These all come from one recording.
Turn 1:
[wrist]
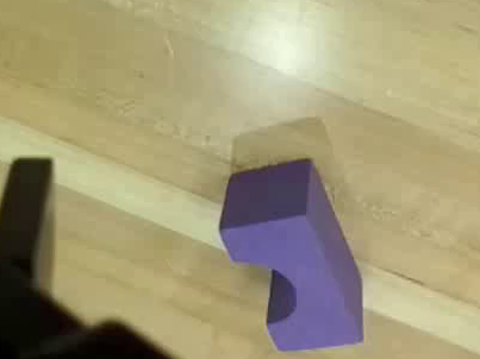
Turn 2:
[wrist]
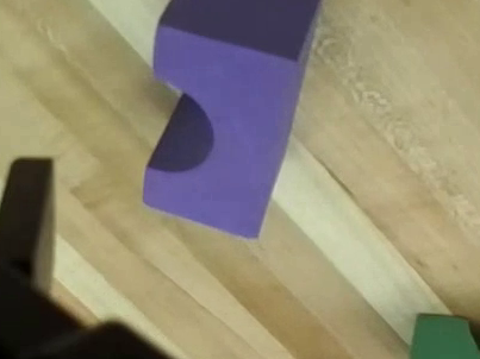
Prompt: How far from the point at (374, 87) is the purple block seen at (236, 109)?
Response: 2.1 in.

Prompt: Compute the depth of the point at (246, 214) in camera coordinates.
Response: 10.5 in.

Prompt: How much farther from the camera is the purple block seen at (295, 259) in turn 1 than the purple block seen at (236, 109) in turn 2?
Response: 5.1 in.

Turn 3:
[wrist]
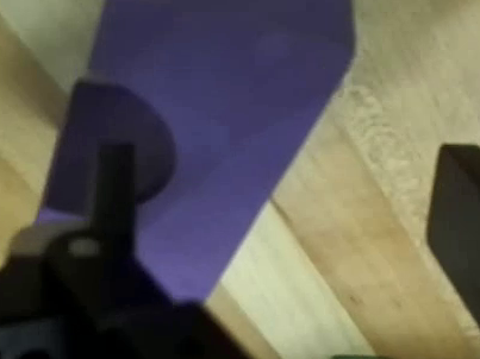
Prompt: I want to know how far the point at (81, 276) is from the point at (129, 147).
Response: 1.5 in.

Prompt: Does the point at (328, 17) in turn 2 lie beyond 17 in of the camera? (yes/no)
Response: No.

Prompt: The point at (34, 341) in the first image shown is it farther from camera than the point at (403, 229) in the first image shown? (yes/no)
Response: No.

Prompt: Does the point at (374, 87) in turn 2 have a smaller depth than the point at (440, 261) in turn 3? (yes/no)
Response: No.

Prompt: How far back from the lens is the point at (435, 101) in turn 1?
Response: 14.0 in.

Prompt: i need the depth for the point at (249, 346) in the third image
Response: 10.4 in.

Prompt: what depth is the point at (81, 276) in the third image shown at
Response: 4.5 in.

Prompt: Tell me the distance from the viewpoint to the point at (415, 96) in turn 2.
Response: 10.5 in.

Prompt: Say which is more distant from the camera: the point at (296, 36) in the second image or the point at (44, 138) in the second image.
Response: The point at (44, 138) in the second image.

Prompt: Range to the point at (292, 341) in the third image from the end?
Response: 15.7 in.

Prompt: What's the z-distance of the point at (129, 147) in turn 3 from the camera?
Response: 5.9 in.

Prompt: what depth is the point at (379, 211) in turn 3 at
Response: 8.5 in.

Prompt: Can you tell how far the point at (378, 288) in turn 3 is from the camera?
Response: 9.4 in.

